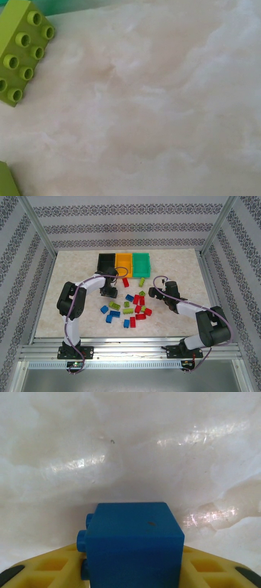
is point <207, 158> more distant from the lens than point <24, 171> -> no
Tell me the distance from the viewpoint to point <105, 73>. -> 7.3 inches
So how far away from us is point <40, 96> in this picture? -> 7.6 inches
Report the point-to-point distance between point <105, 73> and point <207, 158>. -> 3.1 inches
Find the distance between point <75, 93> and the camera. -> 7.3 inches
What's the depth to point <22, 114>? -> 7.6 inches
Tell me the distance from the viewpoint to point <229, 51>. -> 6.6 inches
